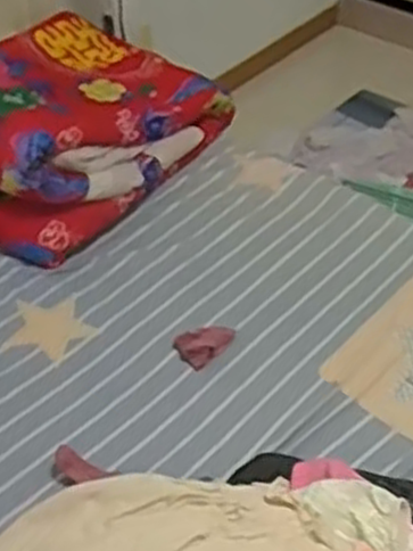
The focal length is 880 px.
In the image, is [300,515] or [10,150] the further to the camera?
[10,150]

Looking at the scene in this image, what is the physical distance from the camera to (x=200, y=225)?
68.89 inches

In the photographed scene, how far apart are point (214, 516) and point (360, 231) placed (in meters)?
1.04

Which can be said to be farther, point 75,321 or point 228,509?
point 75,321

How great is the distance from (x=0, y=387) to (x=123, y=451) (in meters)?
0.24

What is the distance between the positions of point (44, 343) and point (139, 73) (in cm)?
71.3

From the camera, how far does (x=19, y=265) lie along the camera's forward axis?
1.65 meters

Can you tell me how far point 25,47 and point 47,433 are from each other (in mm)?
949

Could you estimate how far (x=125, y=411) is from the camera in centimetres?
139.3

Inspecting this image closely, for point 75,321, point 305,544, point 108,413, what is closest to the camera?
point 305,544

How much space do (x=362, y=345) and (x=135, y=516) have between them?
2.645ft

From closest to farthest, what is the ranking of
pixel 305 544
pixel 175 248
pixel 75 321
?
pixel 305 544 < pixel 75 321 < pixel 175 248

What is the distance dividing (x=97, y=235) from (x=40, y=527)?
959 mm

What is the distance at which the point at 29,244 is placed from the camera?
1.62 meters

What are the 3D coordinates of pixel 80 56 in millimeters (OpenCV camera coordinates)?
(-275, -474, 1950)

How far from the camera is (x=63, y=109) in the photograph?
168.6 cm

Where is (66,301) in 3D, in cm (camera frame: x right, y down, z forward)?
(-25.3, 4.7, 158.4)

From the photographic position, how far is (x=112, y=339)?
1519 mm

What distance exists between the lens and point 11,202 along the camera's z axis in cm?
163.8

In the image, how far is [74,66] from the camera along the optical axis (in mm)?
1919

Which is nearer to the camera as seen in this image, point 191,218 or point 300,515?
point 300,515

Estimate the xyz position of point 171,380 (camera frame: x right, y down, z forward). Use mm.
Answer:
(-59, 176, 1450)

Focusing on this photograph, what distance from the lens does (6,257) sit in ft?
5.48
